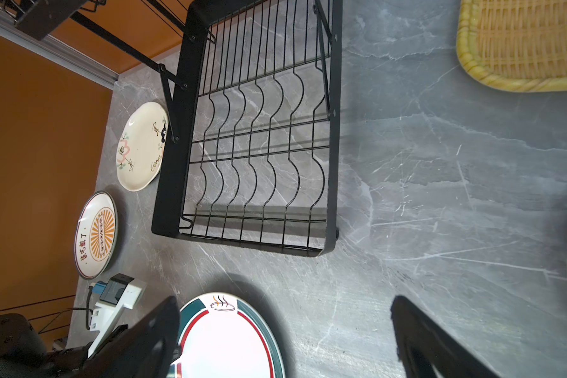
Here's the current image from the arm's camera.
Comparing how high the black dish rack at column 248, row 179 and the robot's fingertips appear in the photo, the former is higher.
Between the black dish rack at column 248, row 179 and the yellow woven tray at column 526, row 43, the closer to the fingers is the black dish rack.
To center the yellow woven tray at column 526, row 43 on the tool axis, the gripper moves 24 centimeters to the right and 11 centimeters up.
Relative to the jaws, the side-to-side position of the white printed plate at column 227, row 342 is 9 centimeters to the left.
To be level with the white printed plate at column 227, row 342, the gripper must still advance 13 centimeters.
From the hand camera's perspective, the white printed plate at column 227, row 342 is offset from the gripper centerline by 26 centimeters down.
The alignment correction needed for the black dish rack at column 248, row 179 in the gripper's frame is 7 centimeters to the left and 6 centimeters down.
